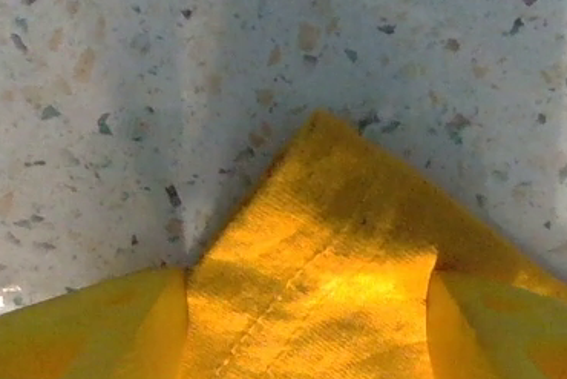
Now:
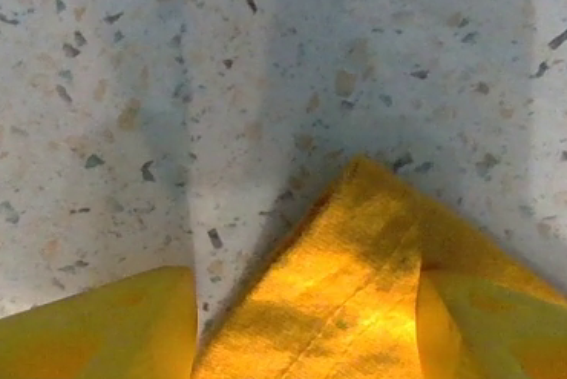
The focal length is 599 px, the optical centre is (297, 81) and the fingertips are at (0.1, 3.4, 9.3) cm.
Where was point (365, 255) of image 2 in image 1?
[323, 216]
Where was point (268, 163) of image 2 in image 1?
[228, 118]
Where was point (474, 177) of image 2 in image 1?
[444, 138]
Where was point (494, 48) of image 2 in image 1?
[465, 3]
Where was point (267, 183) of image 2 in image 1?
[227, 139]
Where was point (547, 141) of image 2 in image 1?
[522, 103]
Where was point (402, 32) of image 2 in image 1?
out of view
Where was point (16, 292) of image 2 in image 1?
out of view
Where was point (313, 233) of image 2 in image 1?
[269, 192]
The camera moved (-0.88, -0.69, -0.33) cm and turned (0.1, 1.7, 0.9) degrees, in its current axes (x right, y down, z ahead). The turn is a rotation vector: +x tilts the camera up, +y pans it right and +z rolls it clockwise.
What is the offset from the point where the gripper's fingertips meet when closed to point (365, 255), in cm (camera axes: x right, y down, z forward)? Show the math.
Same point in image 1: (323, 216)
Lens distortion: small
With the camera's turn undone = (323, 216) rotated by (-0.1, -1.7, -0.9) degrees = (307, 217)
Disparity in x = 307 - 365 = -58 px
Pixels from centre = 307 - 297 = 10 px
Depth = (focal length * move right - pixels from centre * move ahead) / disparity = (599 * (-0.88) - 10 * (-0.33)) / (-58) = (-527.12 - (-3.3)) / (-58) = -523.82 / (-58) = 9.0 cm
Right of the camera = (x - centre x) * depth / focal length = (365 - 297) * 9.0 / 599 = 1.0 cm
Down from the camera = (y - centre y) * depth / focal length = (255 - 81) * 9.0 / 599 = 2.6 cm
From the fingertips = (right, down, depth) - fingertips = (1.0, 2.6, 9.0) - (0.1, 3.4, 9.3) = (0.9, -0.8, -0.3) cm
Would closing now pinch that exact spot? yes
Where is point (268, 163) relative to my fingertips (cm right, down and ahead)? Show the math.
Same point in image 1: (228, 118)
Lens distortion: small
With the camera's turn undone = (228, 118) rotated by (-0.1, -1.7, -0.9) degrees = (211, 120)
Disparity in x = 211 - 268 = -57 px
Pixels from centre = 211 - 297 = -86 px
Depth = (focal length * move right - pixels from centre * move ahead) / disparity = (599 * (-0.88) - (-86) * (-0.33)) / (-57) = (-527.12 - 28.38) / (-57) = -555.5 / (-57) = 9.7 cm
Right of the camera = (x - centre x) * depth / focal length = (268 - 297) * 9.7 / 599 = -0.5 cm
Down from the camera = (y - centre y) * depth / focal length = (163 - 81) * 9.7 / 599 = 1.3 cm
From the fingertips = (right, down, depth) - fingertips = (-0.5, 1.3, 9.7) - (0.1, 3.4, 9.3) = (-0.6, -2.1, 0.4) cm
Would closing now pinch that exact spot? maybe
